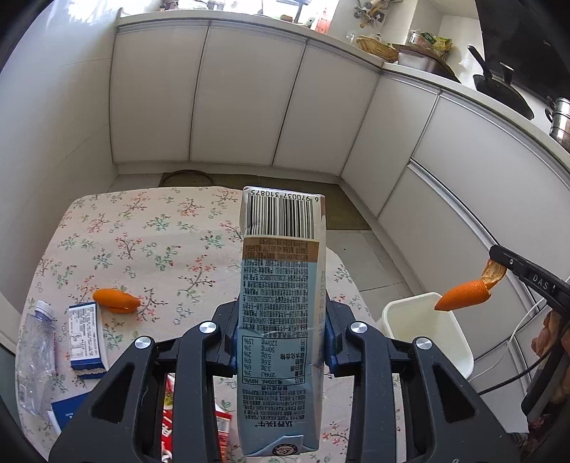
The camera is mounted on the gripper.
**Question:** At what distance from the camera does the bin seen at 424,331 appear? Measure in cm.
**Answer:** 43.3 centimetres

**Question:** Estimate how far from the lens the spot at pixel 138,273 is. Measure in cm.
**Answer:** 28.1 centimetres

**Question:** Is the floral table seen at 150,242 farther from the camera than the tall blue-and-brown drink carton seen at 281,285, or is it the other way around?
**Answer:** the floral table

